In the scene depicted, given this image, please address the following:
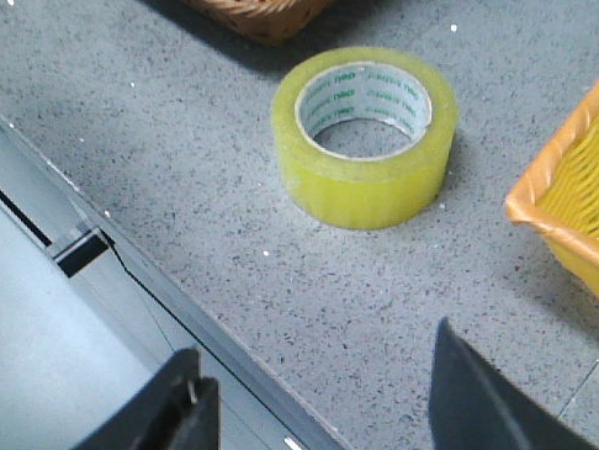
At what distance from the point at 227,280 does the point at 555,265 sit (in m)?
0.19

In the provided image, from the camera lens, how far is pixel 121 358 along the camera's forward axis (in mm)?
1233

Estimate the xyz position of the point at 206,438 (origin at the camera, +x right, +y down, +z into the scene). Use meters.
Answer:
(-0.016, 0.037, 0.108)

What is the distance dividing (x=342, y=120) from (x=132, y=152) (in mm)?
146

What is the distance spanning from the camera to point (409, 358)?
1.063ft

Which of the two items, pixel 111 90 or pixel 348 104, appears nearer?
pixel 348 104

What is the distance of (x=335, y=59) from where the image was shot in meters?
0.39

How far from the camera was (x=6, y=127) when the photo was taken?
1.463ft

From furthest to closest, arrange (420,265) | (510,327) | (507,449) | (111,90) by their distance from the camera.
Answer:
(111,90) > (420,265) > (510,327) > (507,449)

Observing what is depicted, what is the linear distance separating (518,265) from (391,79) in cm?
13.9

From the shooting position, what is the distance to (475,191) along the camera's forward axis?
38.3cm

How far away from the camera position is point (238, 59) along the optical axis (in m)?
0.46

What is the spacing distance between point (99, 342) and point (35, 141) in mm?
907

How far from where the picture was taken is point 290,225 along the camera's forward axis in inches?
14.87

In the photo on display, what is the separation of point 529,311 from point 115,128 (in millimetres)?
297

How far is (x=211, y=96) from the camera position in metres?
0.44

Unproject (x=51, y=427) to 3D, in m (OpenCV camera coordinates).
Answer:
(-0.469, 0.382, 1.166)

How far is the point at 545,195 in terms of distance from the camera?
0.28m

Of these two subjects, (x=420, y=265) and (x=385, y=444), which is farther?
(x=420, y=265)

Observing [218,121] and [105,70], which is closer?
[218,121]

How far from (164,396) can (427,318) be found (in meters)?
0.26

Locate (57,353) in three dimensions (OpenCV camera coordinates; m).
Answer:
(-0.491, 0.260, 1.248)

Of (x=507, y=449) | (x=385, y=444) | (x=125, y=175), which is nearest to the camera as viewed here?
(x=507, y=449)
